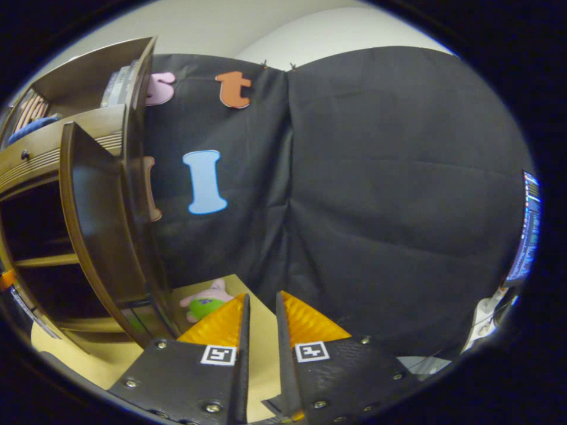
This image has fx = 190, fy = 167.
Input: How much distance separates the camera from point <225, 101>, in m? Return JSON.
Output: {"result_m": 0.742}
Input: point <321, 193> further from lens than point <349, 118>
Return JSON.
Output: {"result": true}
Input: What depth does the camera see point <260, 353> at, in m? Return JSON.
Output: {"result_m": 0.374}
Input: How far is point <232, 79> from me, looking through this camera, in m? Return JSON.
Output: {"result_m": 0.726}
Input: Using depth, how far is point <260, 353> from point <232, 79>, in m? Return JSON.
Output: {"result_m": 1.289}
Input: From this vantage point, how far off is point <178, 285>, in m? Return JSON.
Output: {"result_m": 0.732}
Input: Say the depth of point <385, 290>. (Unit: m) Return JSON.
Output: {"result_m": 0.681}
